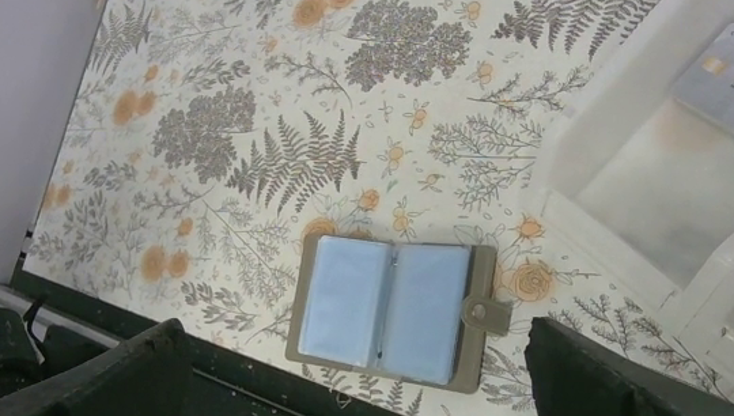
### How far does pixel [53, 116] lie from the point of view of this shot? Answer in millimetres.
The depth is 792 mm.

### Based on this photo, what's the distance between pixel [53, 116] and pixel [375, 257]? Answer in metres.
Best guess: 0.569 m.

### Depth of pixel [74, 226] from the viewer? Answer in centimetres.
It's about 71.0 cm away.

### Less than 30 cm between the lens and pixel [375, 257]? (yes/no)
No.

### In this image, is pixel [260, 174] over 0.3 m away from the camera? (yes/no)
Yes.

